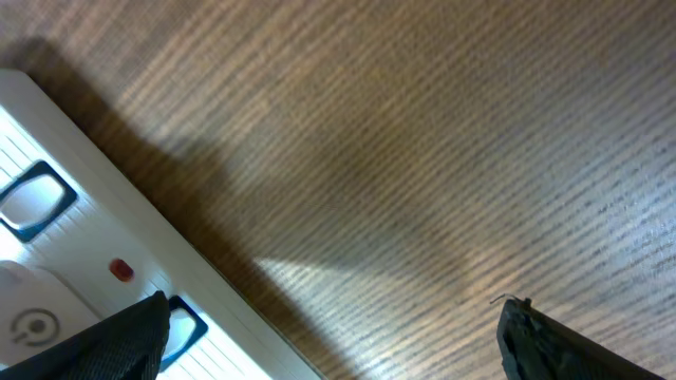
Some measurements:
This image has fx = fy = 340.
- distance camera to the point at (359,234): 10.9 cm.
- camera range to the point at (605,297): 10.3 cm.
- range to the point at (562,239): 10.1 cm.
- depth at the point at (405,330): 11.6 cm.
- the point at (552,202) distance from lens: 9.8 cm.
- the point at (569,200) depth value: 9.8 cm.
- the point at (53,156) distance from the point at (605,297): 16.9 cm.
